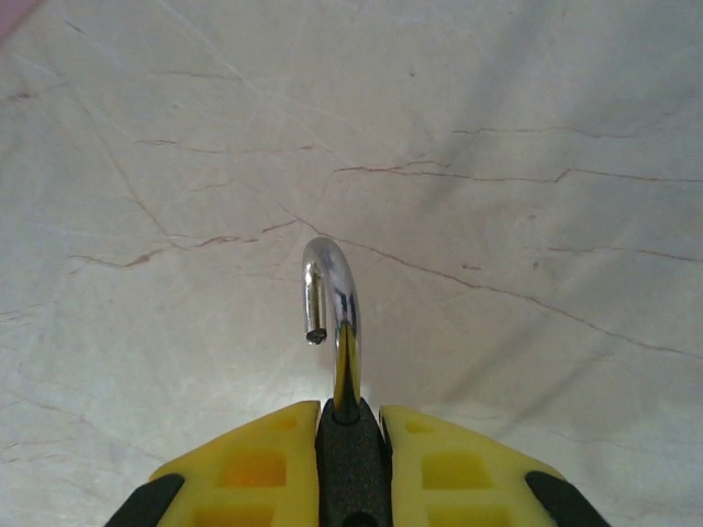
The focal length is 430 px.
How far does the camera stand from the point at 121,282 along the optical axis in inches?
4.72

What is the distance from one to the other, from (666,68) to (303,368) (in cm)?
10.4

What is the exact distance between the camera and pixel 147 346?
0.400 ft

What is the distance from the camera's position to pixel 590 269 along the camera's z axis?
95mm

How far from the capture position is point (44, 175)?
119 millimetres

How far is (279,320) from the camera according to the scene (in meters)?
0.112

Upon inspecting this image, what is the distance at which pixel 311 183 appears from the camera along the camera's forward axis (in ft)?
0.342

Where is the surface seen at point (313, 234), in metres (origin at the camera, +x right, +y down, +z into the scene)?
(-0.008, -0.008, 0.106)

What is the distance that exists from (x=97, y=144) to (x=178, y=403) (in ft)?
0.245

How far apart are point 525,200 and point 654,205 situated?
1.02 inches

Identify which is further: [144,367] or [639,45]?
[144,367]

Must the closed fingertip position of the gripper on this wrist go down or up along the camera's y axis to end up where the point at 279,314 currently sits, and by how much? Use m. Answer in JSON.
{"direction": "up", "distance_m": 0.022}

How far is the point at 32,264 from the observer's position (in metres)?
0.125

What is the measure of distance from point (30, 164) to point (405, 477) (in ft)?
0.416

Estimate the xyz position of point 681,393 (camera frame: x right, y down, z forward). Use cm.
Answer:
(7.5, 2.9, 9.6)

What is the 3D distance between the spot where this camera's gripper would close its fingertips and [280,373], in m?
0.030

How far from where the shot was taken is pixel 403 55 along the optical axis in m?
0.095

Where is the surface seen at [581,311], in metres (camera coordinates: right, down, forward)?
(0.053, 0.010, 0.097)

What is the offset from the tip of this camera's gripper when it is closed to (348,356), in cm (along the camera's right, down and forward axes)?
(-0.1, -1.8, -1.2)

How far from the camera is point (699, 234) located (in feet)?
0.295

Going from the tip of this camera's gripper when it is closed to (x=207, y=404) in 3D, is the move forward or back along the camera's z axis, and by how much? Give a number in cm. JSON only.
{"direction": "forward", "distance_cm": 2.9}

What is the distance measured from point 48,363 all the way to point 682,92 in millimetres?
177

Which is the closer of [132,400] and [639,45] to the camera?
[639,45]
